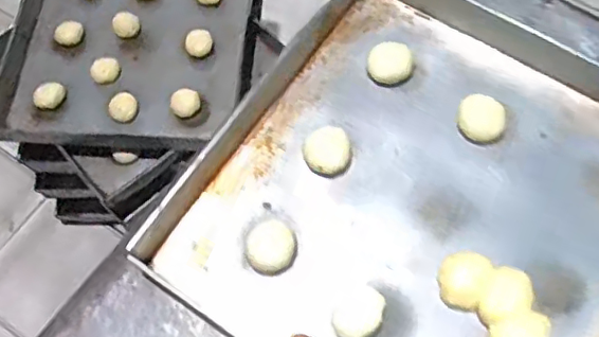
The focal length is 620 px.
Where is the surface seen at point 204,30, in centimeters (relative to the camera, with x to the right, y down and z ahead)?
(-18.6, -27.3, 121.8)

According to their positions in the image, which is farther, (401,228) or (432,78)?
(432,78)

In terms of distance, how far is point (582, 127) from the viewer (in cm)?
67.6

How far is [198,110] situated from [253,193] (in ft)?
1.666

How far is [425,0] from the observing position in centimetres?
75.7

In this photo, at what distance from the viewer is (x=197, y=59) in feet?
3.975

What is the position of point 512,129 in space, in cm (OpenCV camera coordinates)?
(24.1, -4.4, 68.5)

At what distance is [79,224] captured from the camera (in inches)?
53.65

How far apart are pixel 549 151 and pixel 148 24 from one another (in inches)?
32.86

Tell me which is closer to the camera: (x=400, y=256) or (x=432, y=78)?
(x=400, y=256)

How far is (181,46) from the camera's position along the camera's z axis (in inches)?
47.95

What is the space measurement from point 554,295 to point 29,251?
117.2 centimetres

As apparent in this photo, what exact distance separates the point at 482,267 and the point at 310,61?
0.304m

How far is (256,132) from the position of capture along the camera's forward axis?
0.703 m

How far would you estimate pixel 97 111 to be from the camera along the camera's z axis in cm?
117.1

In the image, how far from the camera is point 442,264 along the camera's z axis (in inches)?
24.90

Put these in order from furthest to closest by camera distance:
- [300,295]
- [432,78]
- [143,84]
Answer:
[143,84], [432,78], [300,295]

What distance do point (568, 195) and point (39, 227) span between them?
1.199 m

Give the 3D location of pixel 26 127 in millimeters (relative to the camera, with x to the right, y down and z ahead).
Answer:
(-496, -75, 1146)

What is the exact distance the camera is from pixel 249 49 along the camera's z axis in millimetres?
1210

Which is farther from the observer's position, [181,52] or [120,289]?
[181,52]

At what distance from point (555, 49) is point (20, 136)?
0.938 meters

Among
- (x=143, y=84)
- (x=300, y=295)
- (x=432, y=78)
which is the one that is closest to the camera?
(x=300, y=295)
